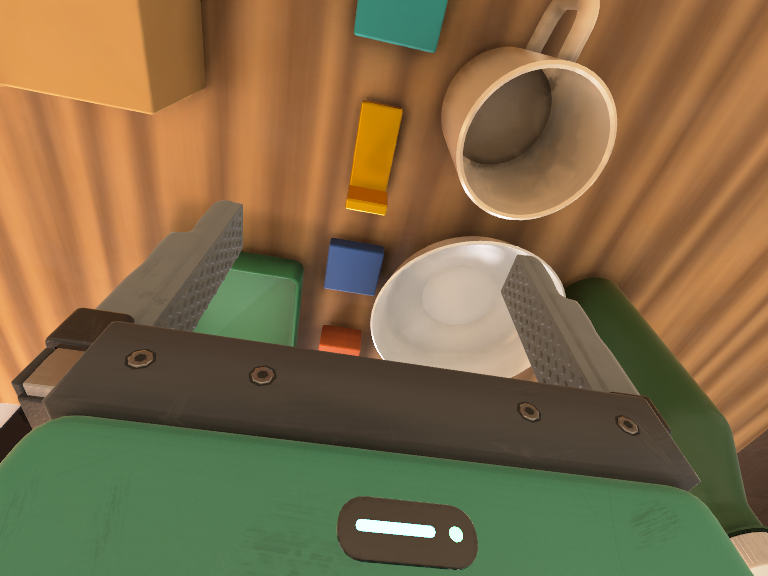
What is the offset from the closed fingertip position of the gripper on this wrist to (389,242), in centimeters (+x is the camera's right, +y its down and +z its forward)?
(0.7, -3.0, 23.5)

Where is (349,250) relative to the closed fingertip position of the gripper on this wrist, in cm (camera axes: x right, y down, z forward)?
(-3.2, -2.1, 22.2)

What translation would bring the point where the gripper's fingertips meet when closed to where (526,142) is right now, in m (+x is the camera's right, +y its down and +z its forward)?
(0.122, -0.107, 0.171)

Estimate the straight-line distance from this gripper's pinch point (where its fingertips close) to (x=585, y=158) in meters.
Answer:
0.184

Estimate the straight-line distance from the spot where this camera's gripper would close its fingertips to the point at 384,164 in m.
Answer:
0.202

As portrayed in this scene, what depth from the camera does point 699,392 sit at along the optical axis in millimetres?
299

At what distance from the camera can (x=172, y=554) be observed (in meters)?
0.046

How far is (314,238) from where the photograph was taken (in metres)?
0.396

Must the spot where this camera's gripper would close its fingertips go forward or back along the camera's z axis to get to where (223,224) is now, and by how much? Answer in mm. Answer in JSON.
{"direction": "back", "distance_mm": 28}

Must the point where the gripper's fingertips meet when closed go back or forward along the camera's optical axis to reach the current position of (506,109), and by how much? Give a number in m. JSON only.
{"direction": "forward", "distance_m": 0.156}

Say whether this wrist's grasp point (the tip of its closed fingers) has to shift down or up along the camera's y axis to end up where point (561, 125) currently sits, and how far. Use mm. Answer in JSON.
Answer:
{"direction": "up", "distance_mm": 108}

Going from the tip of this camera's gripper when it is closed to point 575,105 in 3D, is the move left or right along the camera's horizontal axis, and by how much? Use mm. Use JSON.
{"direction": "right", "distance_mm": 134}

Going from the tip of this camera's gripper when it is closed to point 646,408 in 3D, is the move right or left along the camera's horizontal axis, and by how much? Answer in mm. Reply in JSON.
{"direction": "right", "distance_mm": 57}

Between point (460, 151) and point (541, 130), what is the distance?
0.423 feet

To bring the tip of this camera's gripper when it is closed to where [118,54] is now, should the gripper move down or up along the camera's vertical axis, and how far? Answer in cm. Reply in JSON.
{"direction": "up", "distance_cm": 11.7}

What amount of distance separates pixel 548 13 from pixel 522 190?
114 millimetres

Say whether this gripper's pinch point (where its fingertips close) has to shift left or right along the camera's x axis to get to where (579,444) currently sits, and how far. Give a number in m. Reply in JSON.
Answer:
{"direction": "right", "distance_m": 0.037}

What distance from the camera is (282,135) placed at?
33.8 cm

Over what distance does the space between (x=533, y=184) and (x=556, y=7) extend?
0.111 meters

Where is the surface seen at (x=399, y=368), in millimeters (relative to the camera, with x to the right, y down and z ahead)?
(3, 16, 79)
